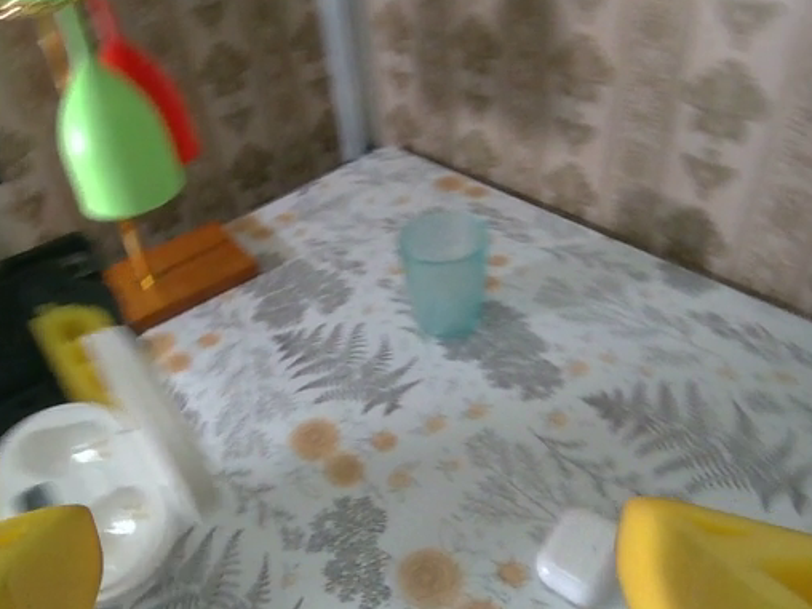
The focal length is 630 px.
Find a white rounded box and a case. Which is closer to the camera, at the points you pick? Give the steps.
White rounded box: pixel (579, 558), depth ≈ 38.0 cm
Case: pixel (91, 488), depth ≈ 16.9 cm
Compare the depths: 16.9 < 38.0
Closer to the camera: case
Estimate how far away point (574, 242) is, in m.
0.661
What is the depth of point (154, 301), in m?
0.662
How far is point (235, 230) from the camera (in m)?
0.781
